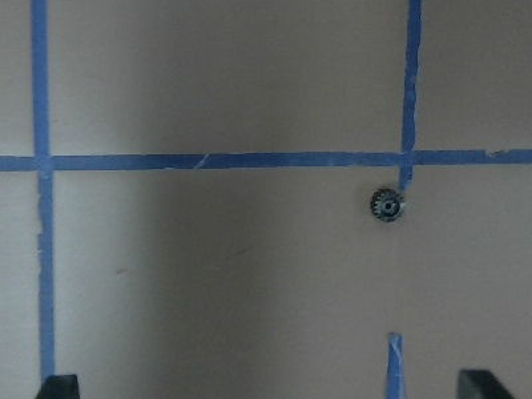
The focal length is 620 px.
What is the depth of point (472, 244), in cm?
43.1
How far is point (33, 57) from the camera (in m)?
0.398
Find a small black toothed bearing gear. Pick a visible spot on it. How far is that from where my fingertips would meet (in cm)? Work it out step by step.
Where the fingertips would meet: at (264, 384), depth ≈ 16.0 cm
Small black toothed bearing gear: at (389, 201), depth ≈ 41.8 cm
Ahead = object depth − fingertip depth = 41.8 − 16.0 = 25.8 cm
Right of the fingertips ≈ 10.5 cm
Down from the fingertips ≈ -3.2 cm
Distance = √(ahead² + right² + down²) = √(25.8² + 10.5² + (-3.2)²) = 28.0 cm
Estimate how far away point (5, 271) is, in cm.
41.3
